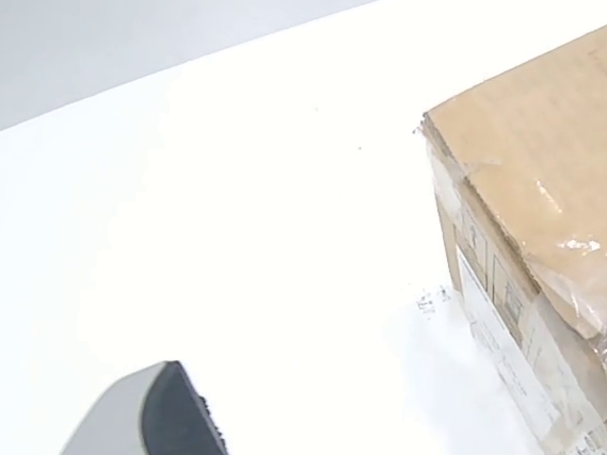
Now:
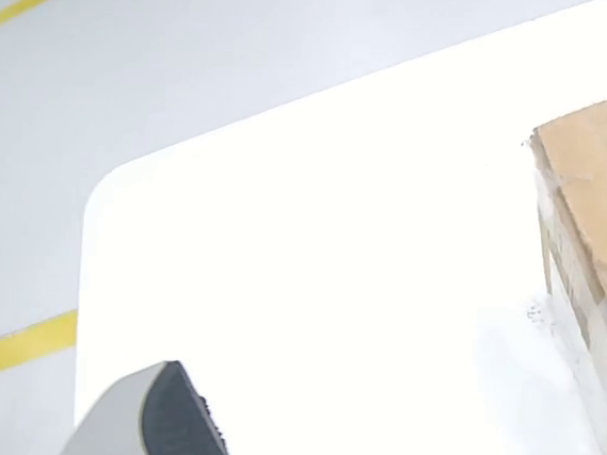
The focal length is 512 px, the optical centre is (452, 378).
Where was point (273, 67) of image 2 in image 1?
[143, 43]
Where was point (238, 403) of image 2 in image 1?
hidden
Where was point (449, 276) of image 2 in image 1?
[331, 267]
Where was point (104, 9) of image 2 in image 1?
out of view
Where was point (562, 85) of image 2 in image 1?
[442, 61]
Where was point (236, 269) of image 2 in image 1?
[88, 267]
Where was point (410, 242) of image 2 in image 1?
[286, 231]
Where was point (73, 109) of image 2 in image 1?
out of view
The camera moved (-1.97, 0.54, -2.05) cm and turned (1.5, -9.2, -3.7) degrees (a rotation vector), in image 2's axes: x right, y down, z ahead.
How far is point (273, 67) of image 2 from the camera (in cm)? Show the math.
In image 1: (143, 43)
Lens distortion: too large to triangulate
Depth ≈ 133.5 cm
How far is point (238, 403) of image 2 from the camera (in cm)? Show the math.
In image 1: hidden, so can't triangulate
Depth ≈ 40.5 cm
